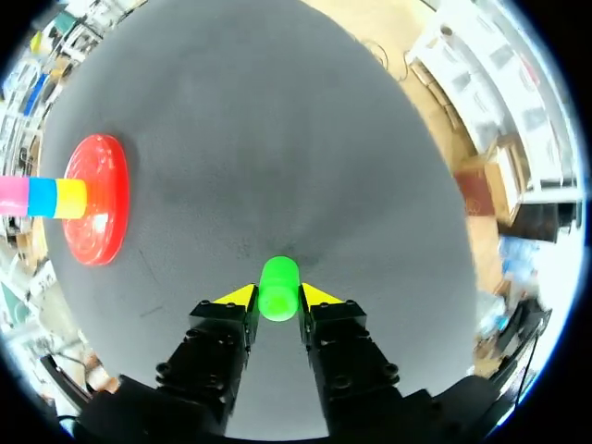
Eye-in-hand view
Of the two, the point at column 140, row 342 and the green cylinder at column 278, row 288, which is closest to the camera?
The green cylinder at column 278, row 288.
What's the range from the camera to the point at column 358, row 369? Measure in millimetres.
49 mm.
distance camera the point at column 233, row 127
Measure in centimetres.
15.7 cm.
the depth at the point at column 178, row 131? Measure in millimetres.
160 mm.
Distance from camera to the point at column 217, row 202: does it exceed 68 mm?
Yep.
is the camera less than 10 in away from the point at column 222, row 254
Yep.
